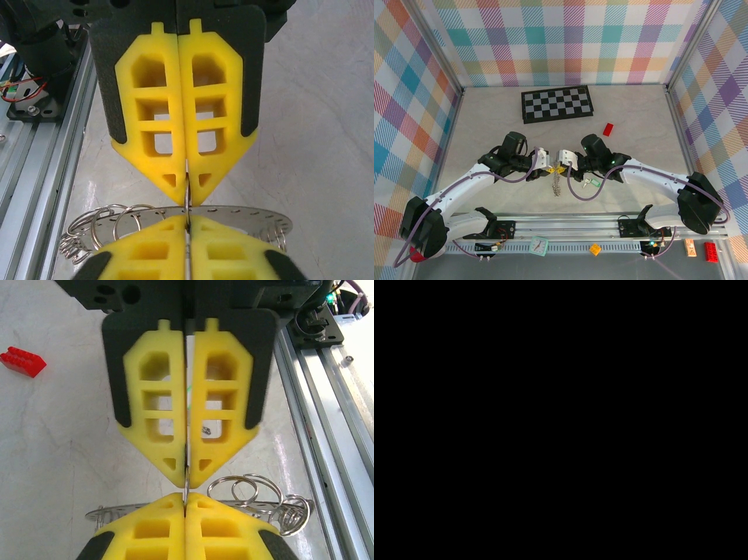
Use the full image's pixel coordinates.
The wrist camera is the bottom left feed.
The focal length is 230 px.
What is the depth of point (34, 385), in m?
0.351
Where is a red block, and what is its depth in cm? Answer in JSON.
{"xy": [22, 361], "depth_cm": 34.7}
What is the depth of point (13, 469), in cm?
28.0
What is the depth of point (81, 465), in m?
0.274
